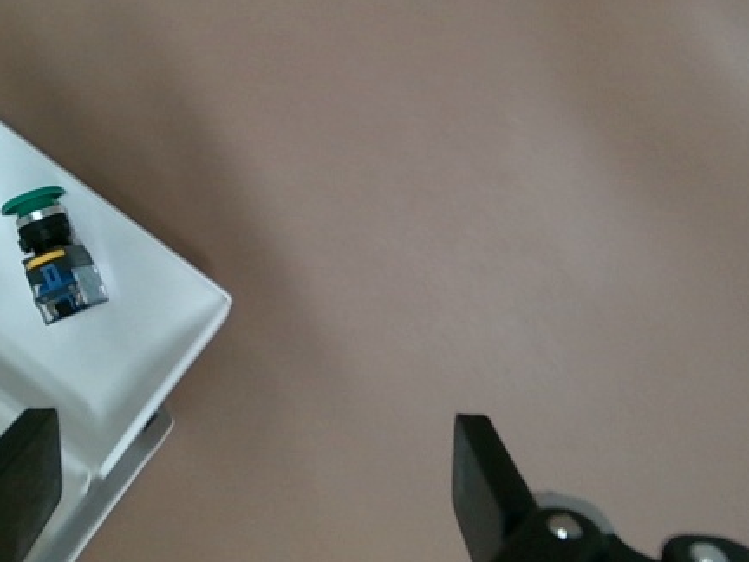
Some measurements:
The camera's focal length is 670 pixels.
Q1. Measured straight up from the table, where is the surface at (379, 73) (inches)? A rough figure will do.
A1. 0 inches.

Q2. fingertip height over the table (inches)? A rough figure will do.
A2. 13 inches.

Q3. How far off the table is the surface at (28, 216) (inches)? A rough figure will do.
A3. 5 inches.

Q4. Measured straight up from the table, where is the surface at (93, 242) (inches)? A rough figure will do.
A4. 3 inches.

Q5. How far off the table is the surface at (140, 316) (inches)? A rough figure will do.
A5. 3 inches.

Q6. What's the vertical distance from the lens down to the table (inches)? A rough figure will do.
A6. 20 inches.

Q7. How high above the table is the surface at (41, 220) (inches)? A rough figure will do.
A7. 4 inches.

